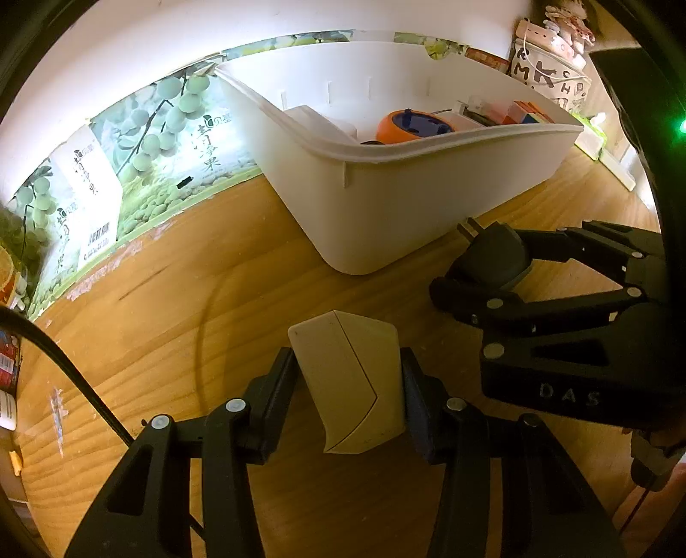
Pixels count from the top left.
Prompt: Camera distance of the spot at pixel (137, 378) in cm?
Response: 11.4

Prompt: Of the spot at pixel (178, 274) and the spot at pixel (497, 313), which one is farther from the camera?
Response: spot at pixel (178, 274)

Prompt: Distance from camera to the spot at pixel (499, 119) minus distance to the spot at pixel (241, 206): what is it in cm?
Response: 3.1

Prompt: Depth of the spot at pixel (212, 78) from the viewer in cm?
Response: 17.5

